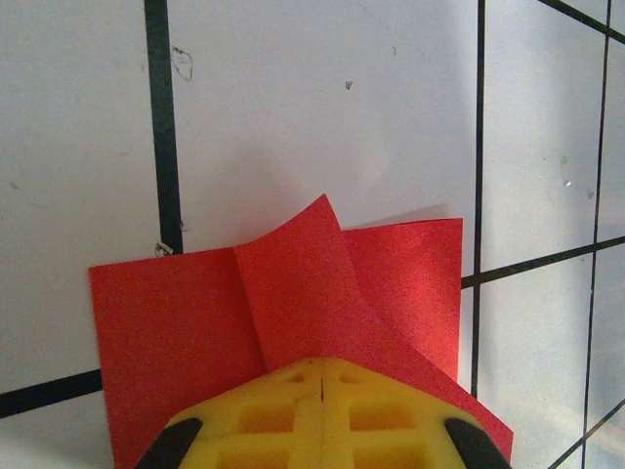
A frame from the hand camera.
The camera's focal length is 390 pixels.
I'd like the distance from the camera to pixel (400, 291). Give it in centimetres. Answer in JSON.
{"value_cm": 10.6}
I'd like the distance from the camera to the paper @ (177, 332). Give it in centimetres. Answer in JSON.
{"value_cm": 7.3}
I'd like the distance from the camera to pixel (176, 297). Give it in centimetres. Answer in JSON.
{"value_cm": 7.3}
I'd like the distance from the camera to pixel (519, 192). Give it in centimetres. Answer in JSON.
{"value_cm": 14.3}
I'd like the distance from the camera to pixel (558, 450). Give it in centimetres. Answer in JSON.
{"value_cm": 18.1}
